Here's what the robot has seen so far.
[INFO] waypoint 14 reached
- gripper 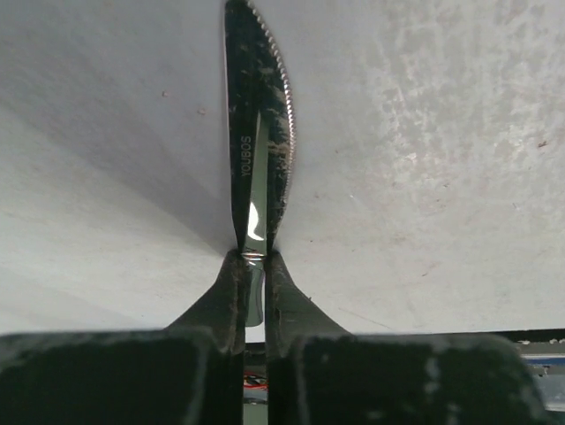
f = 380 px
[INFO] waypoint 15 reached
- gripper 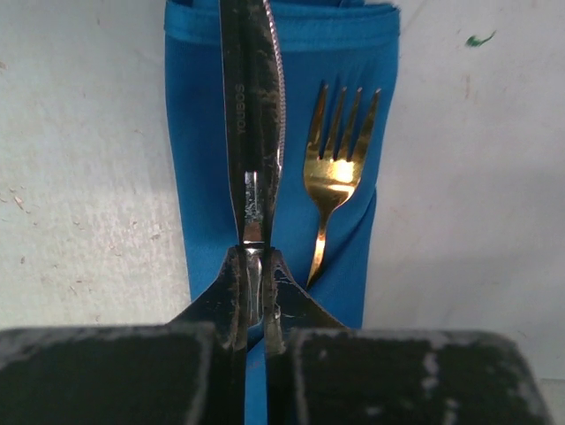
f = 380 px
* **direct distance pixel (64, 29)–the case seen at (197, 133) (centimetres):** 5.9
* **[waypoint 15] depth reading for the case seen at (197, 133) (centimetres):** 14.3
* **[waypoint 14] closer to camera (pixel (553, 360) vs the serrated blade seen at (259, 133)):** serrated blade seen at (259, 133)
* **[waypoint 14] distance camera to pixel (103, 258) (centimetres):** 15.7
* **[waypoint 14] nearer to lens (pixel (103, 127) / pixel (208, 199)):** pixel (103, 127)
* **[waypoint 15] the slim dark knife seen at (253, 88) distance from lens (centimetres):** 10.4
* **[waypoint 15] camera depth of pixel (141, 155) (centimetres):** 15.5
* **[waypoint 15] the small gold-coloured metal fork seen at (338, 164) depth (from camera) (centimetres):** 15.7
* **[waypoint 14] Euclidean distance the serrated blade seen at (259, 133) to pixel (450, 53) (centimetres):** 4.0
